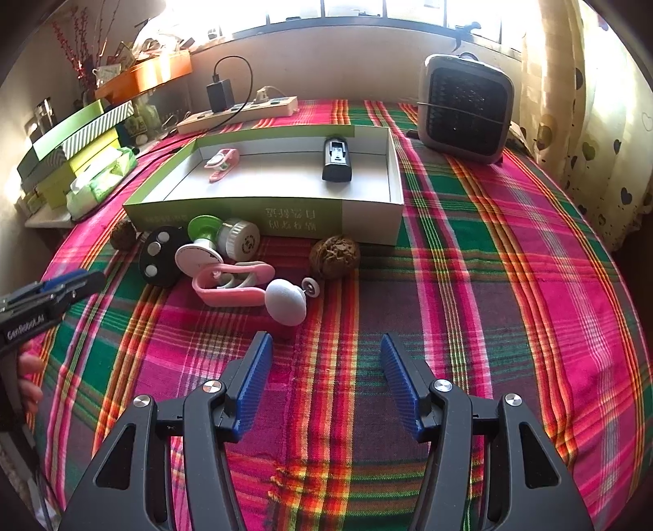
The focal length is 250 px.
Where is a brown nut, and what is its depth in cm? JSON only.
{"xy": [335, 257], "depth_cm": 13.5}
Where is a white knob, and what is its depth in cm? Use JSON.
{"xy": [285, 301], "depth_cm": 12.1}
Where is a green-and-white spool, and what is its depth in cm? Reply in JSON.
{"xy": [200, 255], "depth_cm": 13.7}
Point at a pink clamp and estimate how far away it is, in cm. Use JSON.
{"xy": [232, 286], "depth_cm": 13.8}
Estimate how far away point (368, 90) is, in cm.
45.8
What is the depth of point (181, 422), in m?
0.06
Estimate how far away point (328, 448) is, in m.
0.09
